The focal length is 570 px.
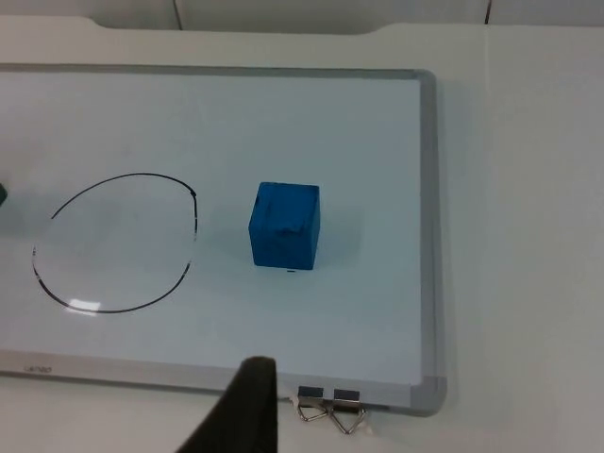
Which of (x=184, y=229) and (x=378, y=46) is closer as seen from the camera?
(x=184, y=229)

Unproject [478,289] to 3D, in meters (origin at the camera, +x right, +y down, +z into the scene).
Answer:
(0.138, 0.036, 0.447)

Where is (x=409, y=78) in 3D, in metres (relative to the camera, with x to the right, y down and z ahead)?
(0.116, -0.175, 0.618)

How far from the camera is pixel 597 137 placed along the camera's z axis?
547mm

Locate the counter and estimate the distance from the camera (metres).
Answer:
[528,189], 0.511 metres

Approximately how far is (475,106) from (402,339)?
0.951ft

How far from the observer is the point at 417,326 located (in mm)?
425

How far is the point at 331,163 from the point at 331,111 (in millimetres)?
77

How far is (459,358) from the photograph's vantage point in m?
0.411

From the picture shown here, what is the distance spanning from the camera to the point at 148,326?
441 mm

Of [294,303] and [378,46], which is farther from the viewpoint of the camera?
[378,46]

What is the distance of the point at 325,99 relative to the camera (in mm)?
604

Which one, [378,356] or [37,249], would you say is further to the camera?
[37,249]

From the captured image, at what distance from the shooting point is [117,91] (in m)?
0.640

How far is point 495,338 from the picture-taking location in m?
0.420

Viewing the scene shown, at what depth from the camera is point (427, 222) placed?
0.490m

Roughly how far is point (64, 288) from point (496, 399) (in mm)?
340

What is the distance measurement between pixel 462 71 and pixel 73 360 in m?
0.483
